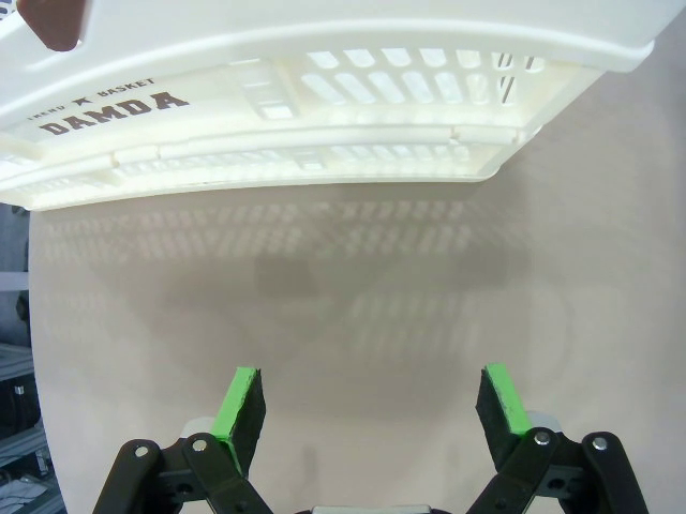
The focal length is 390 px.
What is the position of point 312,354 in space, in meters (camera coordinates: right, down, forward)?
(-0.019, 0.058, 0.244)

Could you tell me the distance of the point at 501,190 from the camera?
0.236m

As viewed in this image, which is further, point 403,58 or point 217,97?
point 217,97

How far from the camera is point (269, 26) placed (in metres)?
0.075

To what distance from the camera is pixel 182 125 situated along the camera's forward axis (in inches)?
5.94

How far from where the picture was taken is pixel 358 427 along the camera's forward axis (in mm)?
241

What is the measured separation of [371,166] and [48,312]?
0.290m

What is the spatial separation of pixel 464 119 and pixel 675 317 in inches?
9.71

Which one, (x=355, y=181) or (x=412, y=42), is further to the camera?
(x=355, y=181)

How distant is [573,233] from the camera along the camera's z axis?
0.231 meters

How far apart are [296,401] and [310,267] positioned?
3.50 inches

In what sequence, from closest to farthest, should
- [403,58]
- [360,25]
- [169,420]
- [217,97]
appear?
[360,25]
[403,58]
[217,97]
[169,420]

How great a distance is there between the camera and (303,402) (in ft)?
0.801

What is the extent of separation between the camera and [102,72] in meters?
0.083

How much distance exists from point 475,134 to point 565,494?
0.134 m

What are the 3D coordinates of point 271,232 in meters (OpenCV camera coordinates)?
(-0.045, -0.020, 0.249)

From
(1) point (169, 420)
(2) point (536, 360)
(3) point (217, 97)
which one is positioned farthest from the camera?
(1) point (169, 420)

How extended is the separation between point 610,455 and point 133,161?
218mm

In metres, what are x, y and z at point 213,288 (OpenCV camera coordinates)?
(-0.086, 0.017, 0.251)

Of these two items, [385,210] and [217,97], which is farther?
[385,210]

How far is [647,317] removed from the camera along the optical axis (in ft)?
0.731

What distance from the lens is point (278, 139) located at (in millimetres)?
156

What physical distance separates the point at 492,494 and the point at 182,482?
0.254 ft
